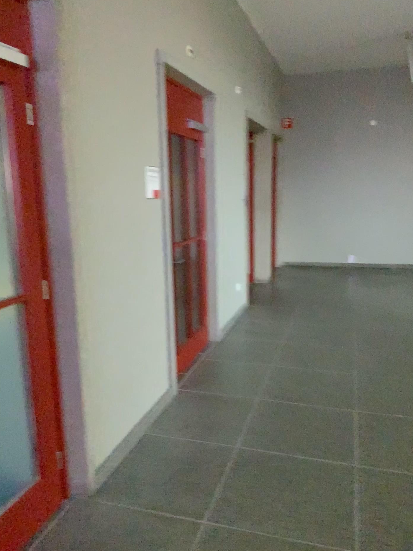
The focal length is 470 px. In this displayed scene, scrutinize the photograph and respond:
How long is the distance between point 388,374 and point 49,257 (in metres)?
2.96

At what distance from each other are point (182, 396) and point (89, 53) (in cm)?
240

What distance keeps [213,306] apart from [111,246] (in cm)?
223

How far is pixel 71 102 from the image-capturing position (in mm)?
2159

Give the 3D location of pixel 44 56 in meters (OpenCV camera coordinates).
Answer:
(-0.69, -0.94, 2.00)

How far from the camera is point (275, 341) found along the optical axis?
4.78 metres

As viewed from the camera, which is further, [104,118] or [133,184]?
[133,184]

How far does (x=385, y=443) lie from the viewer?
2881 millimetres

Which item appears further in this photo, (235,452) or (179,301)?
(179,301)

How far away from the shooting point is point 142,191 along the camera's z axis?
299 centimetres

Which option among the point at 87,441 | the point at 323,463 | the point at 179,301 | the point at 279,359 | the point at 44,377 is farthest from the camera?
the point at 279,359

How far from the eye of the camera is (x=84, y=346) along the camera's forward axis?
2398mm

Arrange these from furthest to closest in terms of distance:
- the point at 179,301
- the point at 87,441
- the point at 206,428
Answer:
the point at 179,301, the point at 206,428, the point at 87,441

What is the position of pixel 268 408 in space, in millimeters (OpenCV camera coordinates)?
(442, 945, 3362)

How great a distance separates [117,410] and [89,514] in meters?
0.59

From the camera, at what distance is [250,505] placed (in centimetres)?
235

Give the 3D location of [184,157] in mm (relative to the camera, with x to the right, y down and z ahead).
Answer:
(-187, -992, 3948)

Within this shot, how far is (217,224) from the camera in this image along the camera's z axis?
4.68 metres

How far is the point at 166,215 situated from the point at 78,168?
3.67 feet

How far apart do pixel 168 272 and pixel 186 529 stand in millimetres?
1723

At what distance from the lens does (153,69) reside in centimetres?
305

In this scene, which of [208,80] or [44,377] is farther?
[208,80]

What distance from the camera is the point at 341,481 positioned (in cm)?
252
